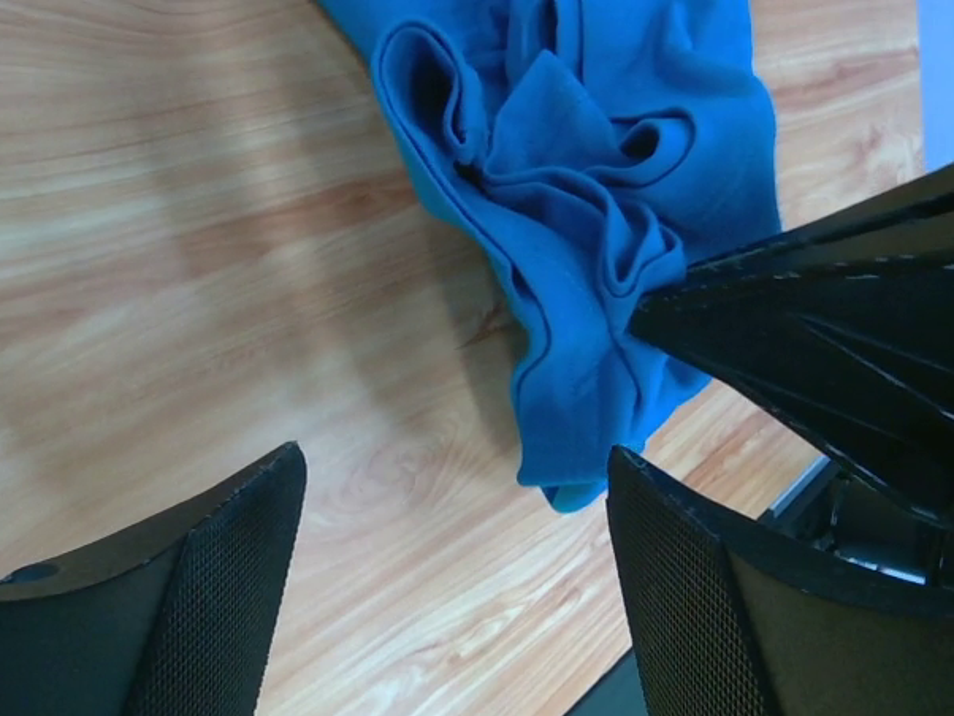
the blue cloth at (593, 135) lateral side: right
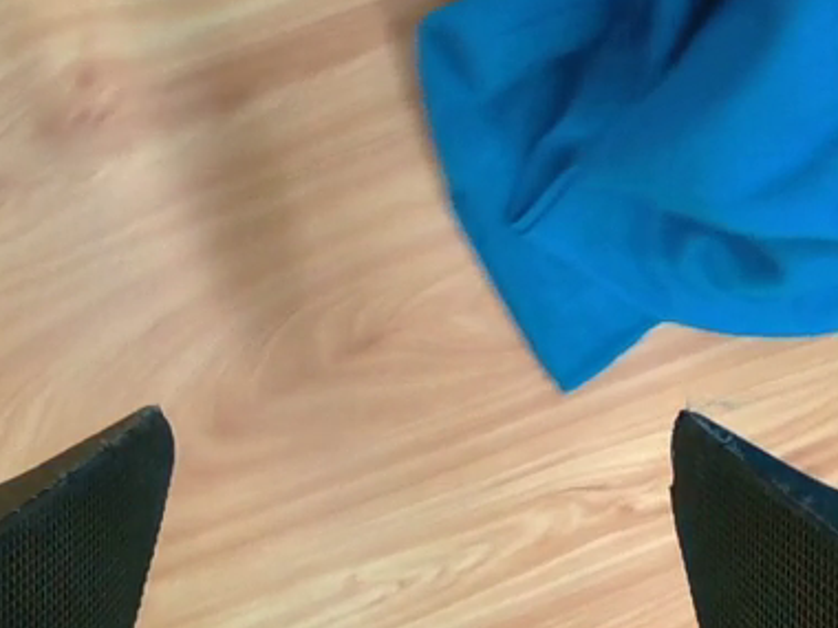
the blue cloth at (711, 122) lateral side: right
